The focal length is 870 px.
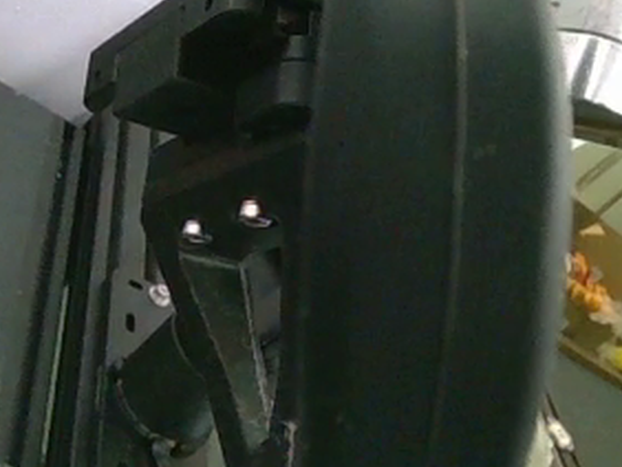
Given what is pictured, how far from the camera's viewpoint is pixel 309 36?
160 mm

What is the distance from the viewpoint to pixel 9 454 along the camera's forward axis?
438mm

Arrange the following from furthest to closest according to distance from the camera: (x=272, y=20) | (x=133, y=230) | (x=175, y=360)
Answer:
(x=133, y=230)
(x=175, y=360)
(x=272, y=20)

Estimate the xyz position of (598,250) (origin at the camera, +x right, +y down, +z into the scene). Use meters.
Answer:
(1.205, 0.068, 3.566)

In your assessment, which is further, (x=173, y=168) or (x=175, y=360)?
(x=175, y=360)

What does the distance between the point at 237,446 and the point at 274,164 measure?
0.06 m

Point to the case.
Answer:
[420, 153]

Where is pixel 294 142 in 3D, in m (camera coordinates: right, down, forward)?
(-0.003, -0.017, 0.160)

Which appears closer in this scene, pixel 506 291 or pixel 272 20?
pixel 506 291

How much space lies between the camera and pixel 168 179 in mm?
190

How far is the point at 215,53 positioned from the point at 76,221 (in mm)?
456

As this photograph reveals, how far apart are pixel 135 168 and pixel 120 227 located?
0.266 ft

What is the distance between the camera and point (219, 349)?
0.19m

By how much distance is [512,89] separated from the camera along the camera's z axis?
0.05 metres

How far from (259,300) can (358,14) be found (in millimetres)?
148

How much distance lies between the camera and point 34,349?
1.620 ft

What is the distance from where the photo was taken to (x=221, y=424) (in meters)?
0.19

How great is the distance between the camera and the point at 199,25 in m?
0.16
